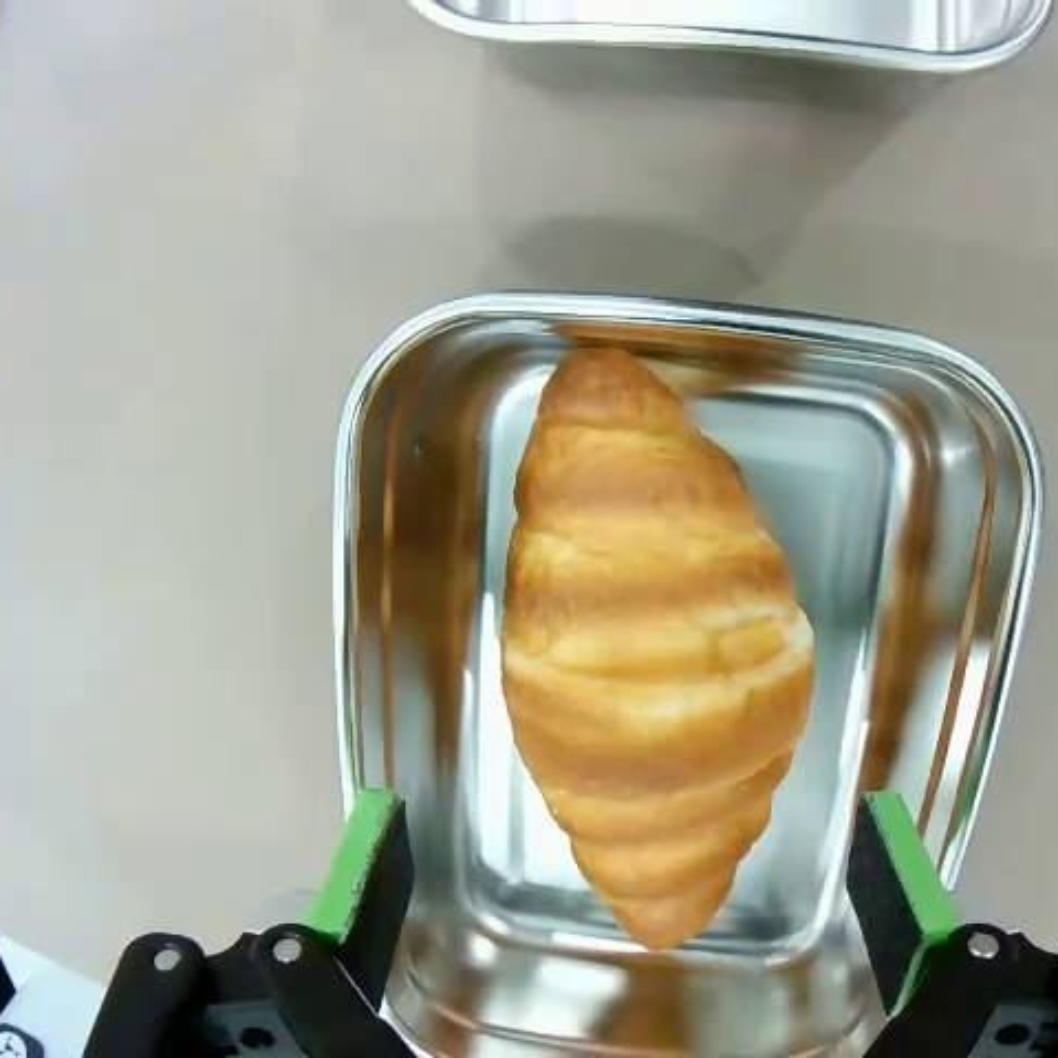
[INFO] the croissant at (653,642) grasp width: 6.6 cm
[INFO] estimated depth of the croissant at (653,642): 15.6 cm
